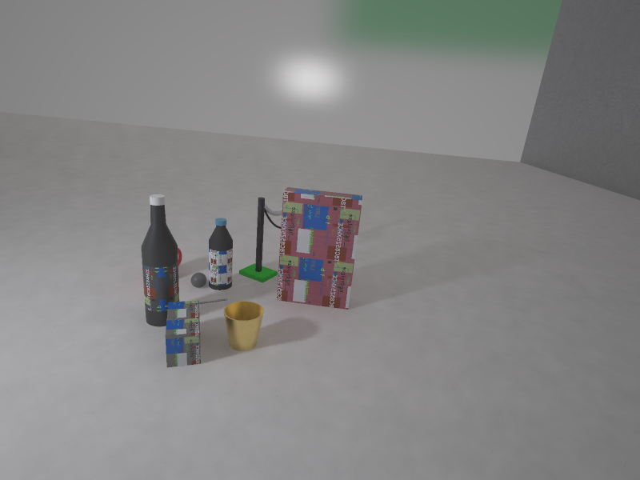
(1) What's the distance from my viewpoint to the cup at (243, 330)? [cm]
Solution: 81.7 centimeters
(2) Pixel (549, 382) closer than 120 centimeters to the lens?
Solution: Yep
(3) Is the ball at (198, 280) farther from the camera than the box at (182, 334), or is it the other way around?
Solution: The ball
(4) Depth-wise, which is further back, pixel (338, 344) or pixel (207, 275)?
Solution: Pixel (207, 275)
